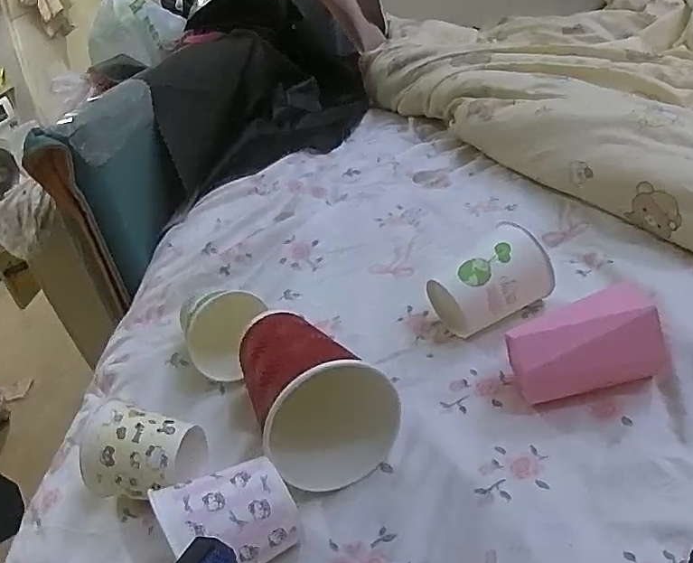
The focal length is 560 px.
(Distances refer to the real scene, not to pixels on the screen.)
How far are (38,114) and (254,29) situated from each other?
223.2cm

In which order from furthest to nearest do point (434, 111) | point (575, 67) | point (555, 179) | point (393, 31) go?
point (393, 31) → point (434, 111) → point (575, 67) → point (555, 179)

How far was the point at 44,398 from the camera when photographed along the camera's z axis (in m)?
1.41

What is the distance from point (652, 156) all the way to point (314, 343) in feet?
1.17

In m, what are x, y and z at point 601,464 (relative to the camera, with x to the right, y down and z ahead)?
(0.149, 0.106, 0.291)

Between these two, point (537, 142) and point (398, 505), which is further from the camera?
point (537, 142)

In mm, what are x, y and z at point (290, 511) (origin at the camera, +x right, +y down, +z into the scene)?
(-33, 119, 276)

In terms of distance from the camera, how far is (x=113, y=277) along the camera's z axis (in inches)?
24.20

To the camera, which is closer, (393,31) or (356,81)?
(356,81)

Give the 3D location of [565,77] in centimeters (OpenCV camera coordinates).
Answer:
(28.5, -29.6, 69.8)

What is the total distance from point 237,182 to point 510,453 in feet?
1.81

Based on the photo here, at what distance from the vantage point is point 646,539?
0.786ft

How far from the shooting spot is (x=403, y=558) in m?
0.28

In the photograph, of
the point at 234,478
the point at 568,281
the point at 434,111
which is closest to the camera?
the point at 234,478

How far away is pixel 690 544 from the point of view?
0.747 ft

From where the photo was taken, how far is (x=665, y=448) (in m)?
0.28

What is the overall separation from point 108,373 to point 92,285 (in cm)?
22.1

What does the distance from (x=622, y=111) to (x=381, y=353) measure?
1.197 ft

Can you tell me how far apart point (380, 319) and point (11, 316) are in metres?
2.06

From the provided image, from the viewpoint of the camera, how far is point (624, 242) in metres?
0.47

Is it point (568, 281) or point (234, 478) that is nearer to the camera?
point (234, 478)

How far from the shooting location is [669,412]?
0.30 m

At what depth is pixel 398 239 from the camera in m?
0.56
